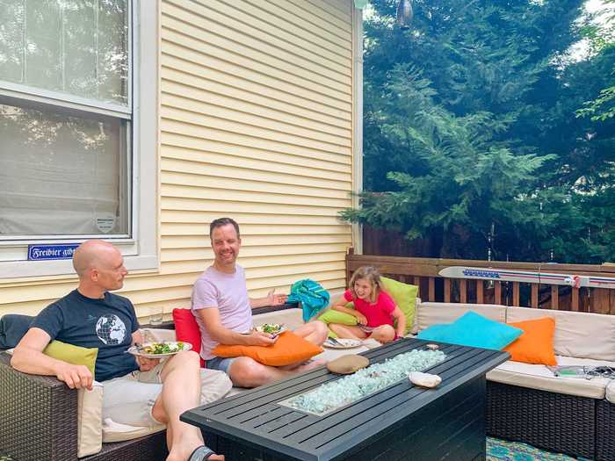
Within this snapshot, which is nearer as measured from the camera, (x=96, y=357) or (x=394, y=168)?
(x=96, y=357)

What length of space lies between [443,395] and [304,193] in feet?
9.29

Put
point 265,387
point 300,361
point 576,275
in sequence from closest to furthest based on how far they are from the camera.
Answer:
1. point 265,387
2. point 300,361
3. point 576,275

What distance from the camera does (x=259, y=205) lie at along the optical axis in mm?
4195

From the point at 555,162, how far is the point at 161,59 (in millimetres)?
4867

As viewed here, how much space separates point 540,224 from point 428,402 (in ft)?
11.0

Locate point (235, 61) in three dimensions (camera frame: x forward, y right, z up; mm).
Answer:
(3943, -571, 1330)

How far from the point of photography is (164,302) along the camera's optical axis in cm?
342

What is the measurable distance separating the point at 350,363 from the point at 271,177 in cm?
223

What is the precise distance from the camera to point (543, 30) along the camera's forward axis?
6344 mm

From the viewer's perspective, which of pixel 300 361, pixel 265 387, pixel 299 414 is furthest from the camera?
pixel 300 361

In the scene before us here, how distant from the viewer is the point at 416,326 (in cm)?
435

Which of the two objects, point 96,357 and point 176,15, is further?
point 176,15

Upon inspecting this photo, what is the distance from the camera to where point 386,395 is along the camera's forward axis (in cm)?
209

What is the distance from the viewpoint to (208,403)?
219 centimetres

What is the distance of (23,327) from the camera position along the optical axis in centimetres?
246

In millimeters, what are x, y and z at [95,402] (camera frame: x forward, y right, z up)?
(2045, -867, -704)

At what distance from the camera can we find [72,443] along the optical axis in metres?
1.98

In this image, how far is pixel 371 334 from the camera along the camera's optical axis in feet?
13.2

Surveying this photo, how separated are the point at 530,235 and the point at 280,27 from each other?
3.20m

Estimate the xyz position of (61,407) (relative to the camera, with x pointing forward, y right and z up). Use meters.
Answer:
(1.94, -0.95, -0.69)

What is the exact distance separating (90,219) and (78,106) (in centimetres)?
66
